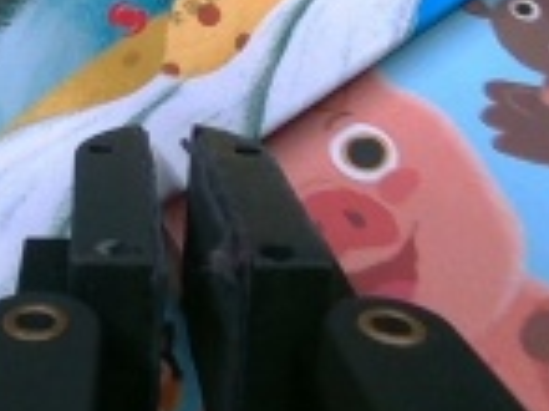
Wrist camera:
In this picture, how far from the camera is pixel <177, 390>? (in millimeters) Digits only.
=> 92
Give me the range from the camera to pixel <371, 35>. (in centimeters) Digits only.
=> 12.0
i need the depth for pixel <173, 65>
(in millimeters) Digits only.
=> 110
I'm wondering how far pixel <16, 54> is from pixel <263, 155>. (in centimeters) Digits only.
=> 4.2
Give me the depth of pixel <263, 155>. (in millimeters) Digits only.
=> 92
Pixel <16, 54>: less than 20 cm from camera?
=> Yes.
